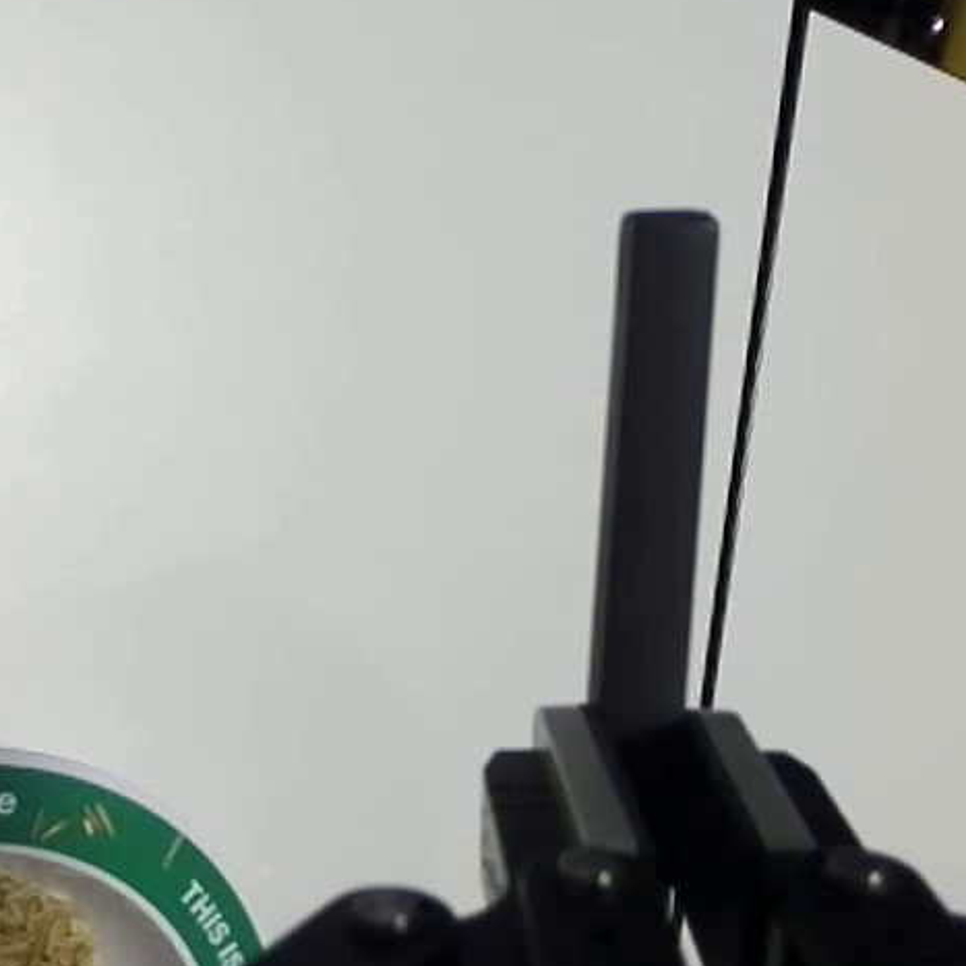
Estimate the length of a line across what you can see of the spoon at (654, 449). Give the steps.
Actual size ≈ 5.5 cm
Endpoints: (635, 728), (671, 210)
Size in the image = √((671 - 635)² + (728 - 210)²) = 519 px
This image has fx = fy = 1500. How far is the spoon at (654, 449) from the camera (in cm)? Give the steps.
Distance from the camera = focal length · actual size / size in the image = 1500 · 5.5 / 519 = 15.9 cm
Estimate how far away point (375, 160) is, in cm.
38.2
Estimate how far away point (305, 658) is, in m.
0.396
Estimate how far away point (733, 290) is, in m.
0.465
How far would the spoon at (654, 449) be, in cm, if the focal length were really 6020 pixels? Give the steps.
Distance from the camera = focal length · actual size / size in the image = 6020 · 5.5 / 519 = 63.8 cm
